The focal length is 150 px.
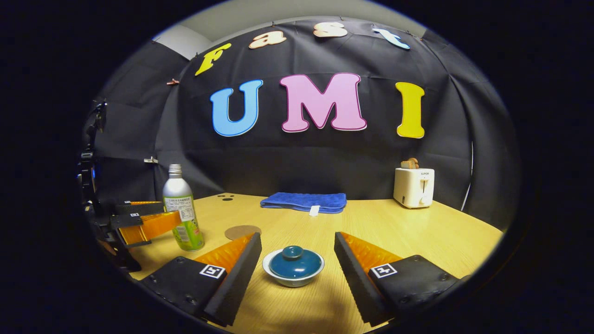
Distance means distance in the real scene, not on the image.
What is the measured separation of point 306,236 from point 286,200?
331mm

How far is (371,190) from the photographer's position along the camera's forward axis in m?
0.686

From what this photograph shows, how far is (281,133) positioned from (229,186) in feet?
1.591

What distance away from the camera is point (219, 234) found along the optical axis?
1.065ft

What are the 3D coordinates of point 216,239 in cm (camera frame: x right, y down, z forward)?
(-20.3, 19.3, 29.3)

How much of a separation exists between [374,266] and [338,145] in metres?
0.635

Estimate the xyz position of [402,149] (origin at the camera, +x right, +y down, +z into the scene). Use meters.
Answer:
(0.509, -0.118, 0.590)

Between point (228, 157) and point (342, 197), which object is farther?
point (228, 157)

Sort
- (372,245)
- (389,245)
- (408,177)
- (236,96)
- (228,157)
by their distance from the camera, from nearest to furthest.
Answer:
(372,245), (389,245), (408,177), (236,96), (228,157)

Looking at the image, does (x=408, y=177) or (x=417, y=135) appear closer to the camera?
(x=408, y=177)

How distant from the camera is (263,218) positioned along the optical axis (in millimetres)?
496

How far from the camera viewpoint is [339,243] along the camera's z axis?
0.385 ft

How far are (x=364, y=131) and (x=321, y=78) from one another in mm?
345

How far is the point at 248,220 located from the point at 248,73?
2.626ft

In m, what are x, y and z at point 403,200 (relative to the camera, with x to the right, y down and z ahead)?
(0.452, 0.142, 0.508)

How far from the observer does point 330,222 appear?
17.74 inches

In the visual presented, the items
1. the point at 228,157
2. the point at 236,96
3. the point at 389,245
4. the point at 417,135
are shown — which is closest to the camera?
the point at 389,245

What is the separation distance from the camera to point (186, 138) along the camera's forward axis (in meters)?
0.750

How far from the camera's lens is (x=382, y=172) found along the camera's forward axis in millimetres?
650

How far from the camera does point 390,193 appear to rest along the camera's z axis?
2.187 ft

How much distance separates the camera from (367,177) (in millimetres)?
672

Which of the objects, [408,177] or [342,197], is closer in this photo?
[408,177]

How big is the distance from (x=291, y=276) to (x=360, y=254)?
0.092 meters
